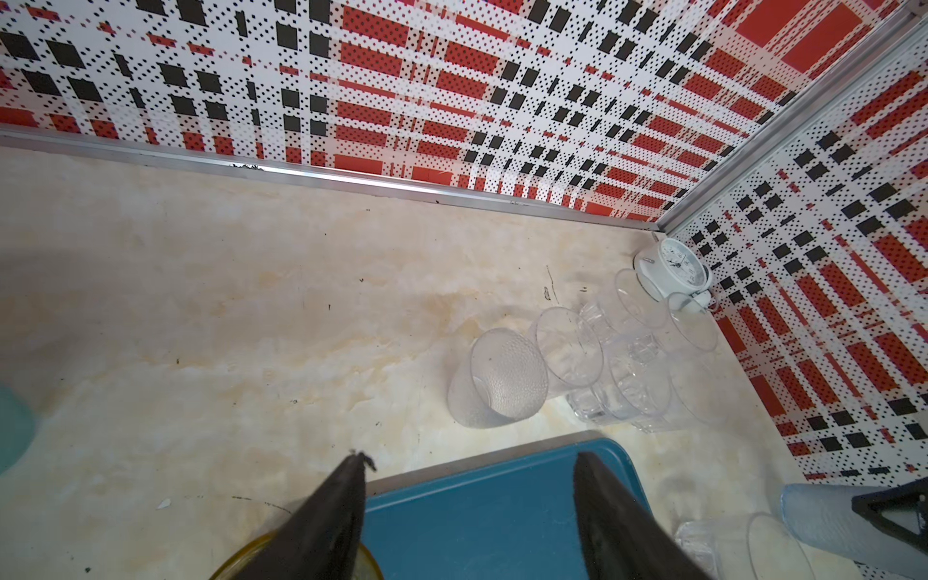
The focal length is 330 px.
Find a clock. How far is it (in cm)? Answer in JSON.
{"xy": [672, 270], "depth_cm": 55.2}
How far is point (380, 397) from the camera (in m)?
0.329
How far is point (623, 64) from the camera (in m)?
0.448
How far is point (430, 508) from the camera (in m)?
0.294
